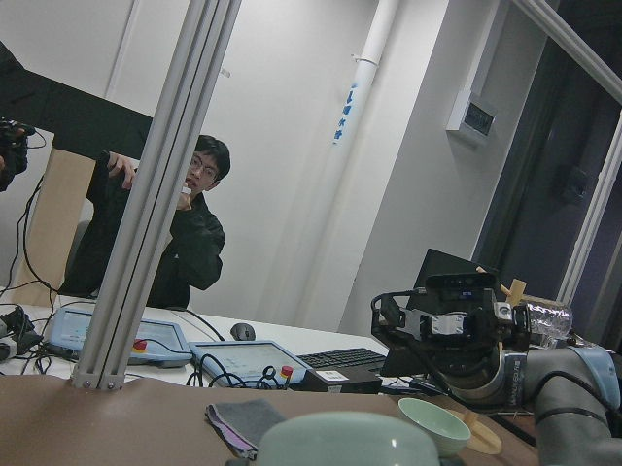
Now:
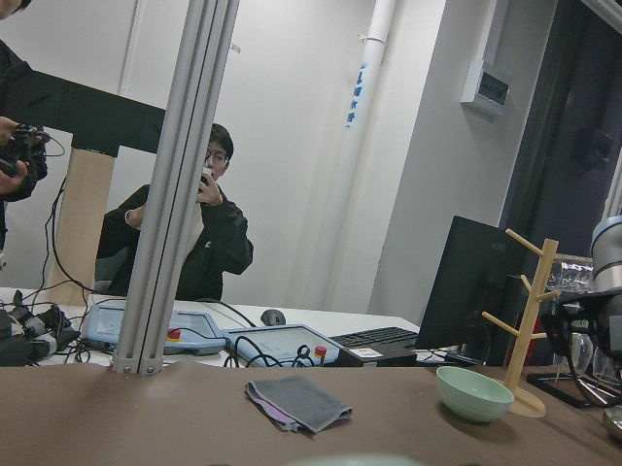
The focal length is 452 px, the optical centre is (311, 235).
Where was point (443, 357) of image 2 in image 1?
[408, 383]
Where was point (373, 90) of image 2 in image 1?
[362, 110]
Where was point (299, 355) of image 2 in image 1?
[265, 376]
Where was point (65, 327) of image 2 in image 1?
[28, 331]
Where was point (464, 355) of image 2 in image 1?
[428, 382]
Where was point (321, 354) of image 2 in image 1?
[287, 374]
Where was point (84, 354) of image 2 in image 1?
[44, 360]
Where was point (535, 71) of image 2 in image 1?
[519, 105]
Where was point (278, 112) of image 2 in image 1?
[266, 122]
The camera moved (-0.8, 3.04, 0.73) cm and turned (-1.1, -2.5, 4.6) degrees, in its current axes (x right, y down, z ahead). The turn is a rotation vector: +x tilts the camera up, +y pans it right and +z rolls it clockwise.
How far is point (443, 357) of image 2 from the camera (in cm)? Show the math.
In image 1: (408, 383)
Lens distortion: small
Corrected for the turn = (408, 383) rotated by (1.1, 2.5, -4.6) degrees = (440, 366)
Parallax in y = 366 − 357 = 9 px, too small to triangulate
Depth by eye ≈ 133.7 cm
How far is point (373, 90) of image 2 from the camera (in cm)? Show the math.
In image 1: (362, 110)
Lens distortion: small
Corrected for the turn = (362, 110) rotated by (1.1, 2.5, -4.6) degrees = (372, 95)
Parallax in y = 95 − 90 = 5 px, too small to triangulate
Depth by eye ≈ 273.1 cm
